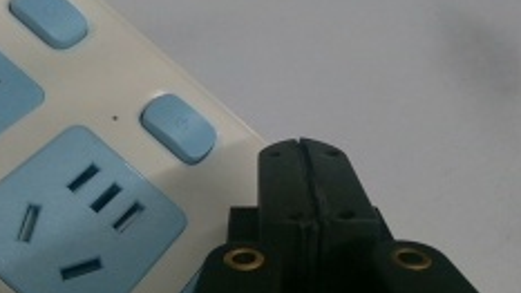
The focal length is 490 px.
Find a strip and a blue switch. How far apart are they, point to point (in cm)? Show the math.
Strip: pixel (3, 139), depth: about 10.0 cm
Blue switch: pixel (177, 126), depth: about 11.6 cm
Difference across the image: about 3.4 cm
Depth difference = 11.6 - 10.0 = 1.6 cm
Distance = sqrt(difference across the image^2 + depth difference^2) = sqrt(3.4^2 + 1.6^2) = 3.8 cm
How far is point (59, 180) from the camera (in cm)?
10.1
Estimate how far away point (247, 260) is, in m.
0.07
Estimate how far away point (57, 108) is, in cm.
10.8
